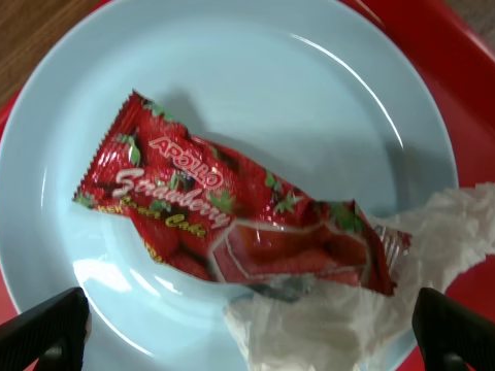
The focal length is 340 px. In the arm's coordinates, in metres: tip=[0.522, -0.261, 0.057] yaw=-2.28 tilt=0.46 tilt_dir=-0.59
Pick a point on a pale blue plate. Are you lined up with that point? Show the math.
Pale blue plate: at (282, 77)
Spot straight below the gripper: (256, 280)
Error right in the picture ≈ 0.009 m
Error up in the picture ≈ 0.080 m
Picture right, in the arm's axes = (cos(yaw), sin(yaw)) = (cos(-2.28), sin(-2.28)) = (-0.651, -0.759)
Picture up, in the arm's axes = (-sin(yaw), cos(yaw)) = (0.759, -0.651)
Move = error right · picture right + error up · picture up = 0.009 · (-0.651, -0.759) + 0.080 · (0.759, -0.651) = (0.055, -0.059) m
New position = tip + move = (0.522, -0.261) + (0.055, -0.059) = (0.577, -0.320) m
Distance to move = √(0.055² + (-0.059)²) = 0.081 m
Lined up (within 0.02 m)? 0.081 ≥ 0.02, so no
